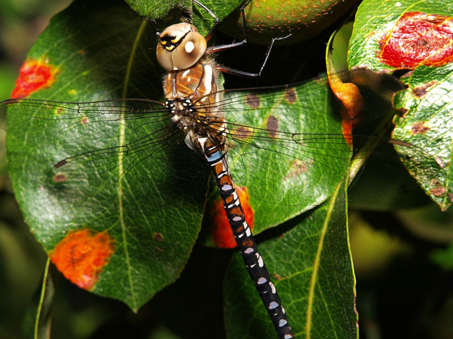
> From the image, estimate how long the green leaf at (x=97, y=185) really is.
~5.7 cm
> More than 7 cm wide: is that true of the green leaf at (x=97, y=185)? Yes or no?
no
> How far is it from the diseased leaf at (x=311, y=321) over to the green leaf at (x=97, y=185)?
~4.6 cm
> What's the camera depth reading for the unripe green fruit at (x=301, y=2)?
~12.1 cm
